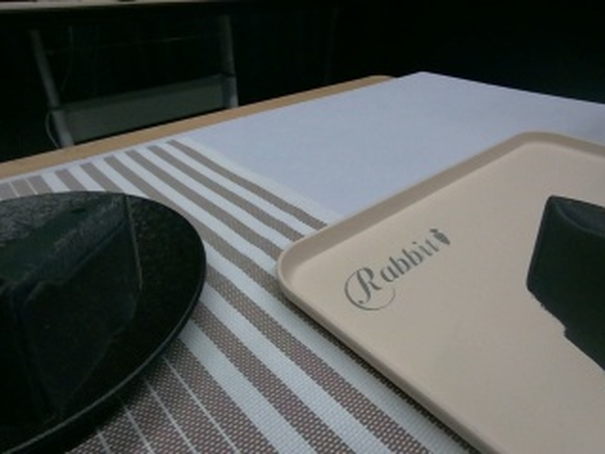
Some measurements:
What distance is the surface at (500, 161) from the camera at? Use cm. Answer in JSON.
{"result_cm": 40.0}
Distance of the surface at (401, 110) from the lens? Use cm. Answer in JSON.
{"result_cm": 55.9}
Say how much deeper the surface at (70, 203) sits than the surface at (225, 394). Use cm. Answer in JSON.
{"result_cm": 10.4}
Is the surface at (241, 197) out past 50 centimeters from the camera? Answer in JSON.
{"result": false}
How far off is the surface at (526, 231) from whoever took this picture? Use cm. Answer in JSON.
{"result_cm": 29.5}
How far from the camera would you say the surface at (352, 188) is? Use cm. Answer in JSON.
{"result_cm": 35.8}
